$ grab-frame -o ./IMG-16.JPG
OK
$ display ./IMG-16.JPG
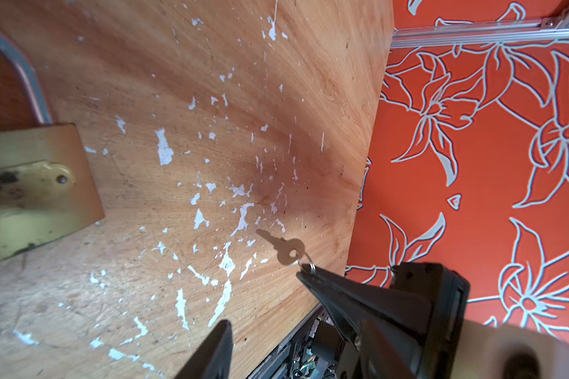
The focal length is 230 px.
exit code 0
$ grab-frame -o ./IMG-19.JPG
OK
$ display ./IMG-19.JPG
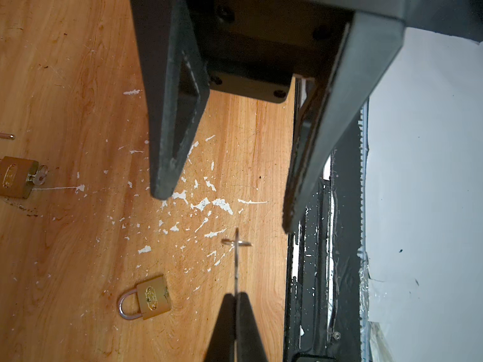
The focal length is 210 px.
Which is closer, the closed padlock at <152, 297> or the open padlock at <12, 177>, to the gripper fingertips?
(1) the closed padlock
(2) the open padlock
1
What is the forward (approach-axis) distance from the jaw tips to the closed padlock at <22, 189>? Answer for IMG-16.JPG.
1.2 centimetres
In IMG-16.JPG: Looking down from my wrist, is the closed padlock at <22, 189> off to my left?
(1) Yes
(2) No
1
